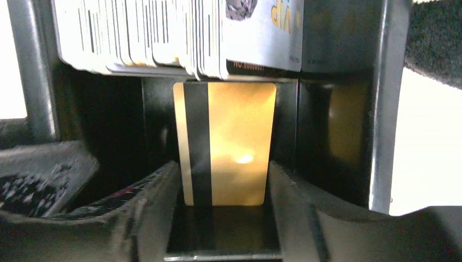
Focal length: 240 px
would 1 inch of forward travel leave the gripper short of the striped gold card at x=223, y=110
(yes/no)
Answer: No
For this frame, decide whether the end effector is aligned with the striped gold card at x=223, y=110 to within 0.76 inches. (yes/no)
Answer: No
